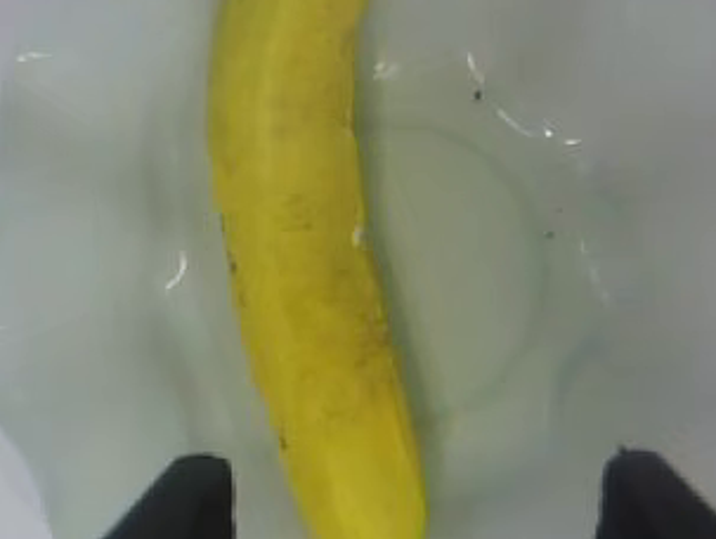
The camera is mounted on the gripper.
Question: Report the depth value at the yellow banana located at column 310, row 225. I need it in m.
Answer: 0.311

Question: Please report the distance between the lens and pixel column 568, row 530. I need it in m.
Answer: 0.323

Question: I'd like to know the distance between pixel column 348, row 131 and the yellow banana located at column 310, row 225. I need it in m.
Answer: 0.028

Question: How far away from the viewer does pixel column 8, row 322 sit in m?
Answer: 0.299

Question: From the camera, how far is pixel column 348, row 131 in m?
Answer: 0.316

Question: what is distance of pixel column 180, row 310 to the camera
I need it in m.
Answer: 0.338

